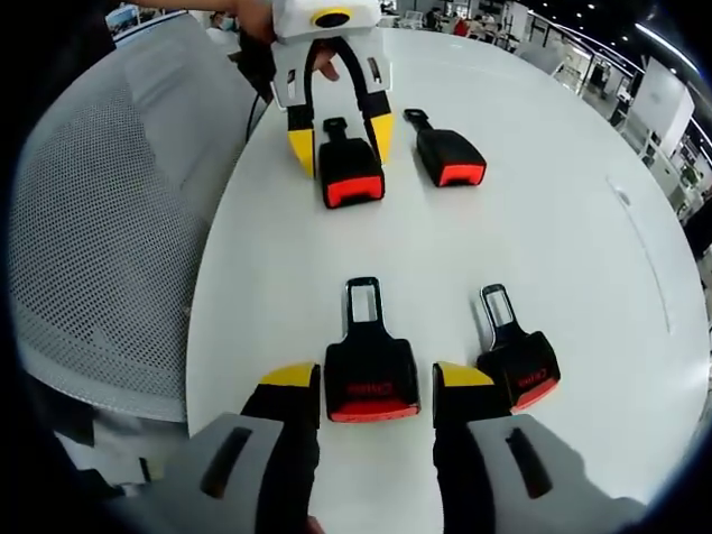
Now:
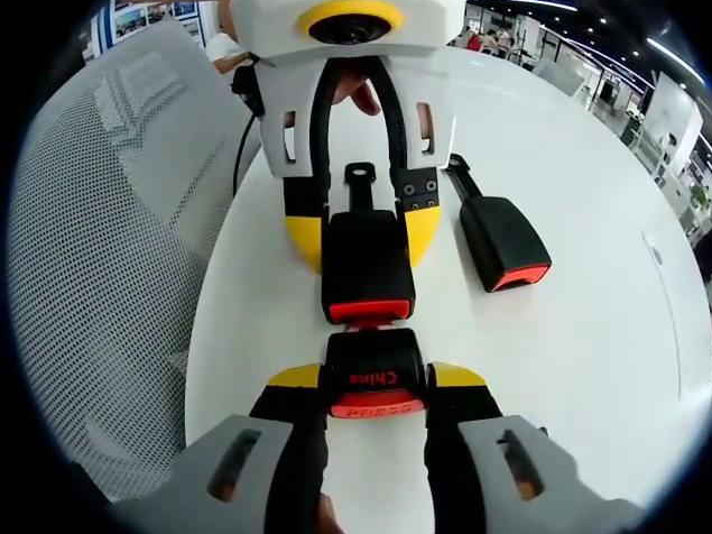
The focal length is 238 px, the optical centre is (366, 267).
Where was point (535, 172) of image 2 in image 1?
[489, 122]
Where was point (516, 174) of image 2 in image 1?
[470, 123]
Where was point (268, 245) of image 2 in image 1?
[273, 172]
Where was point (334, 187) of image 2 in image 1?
[322, 135]
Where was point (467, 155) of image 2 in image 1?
[427, 111]
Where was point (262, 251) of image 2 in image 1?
[268, 177]
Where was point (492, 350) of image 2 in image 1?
[447, 228]
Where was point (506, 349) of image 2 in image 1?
[459, 228]
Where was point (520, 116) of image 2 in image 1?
[484, 85]
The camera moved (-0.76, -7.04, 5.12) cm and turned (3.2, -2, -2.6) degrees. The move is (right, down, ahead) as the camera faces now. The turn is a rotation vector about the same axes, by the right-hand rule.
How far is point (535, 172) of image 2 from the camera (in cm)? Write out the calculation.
In image 1: (489, 122)
Lens distortion: too large to triangulate
Depth ≈ 21.3 cm
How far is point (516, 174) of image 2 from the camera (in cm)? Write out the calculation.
In image 1: (470, 123)
Lens distortion: too large to triangulate
Depth ≈ 20.9 cm
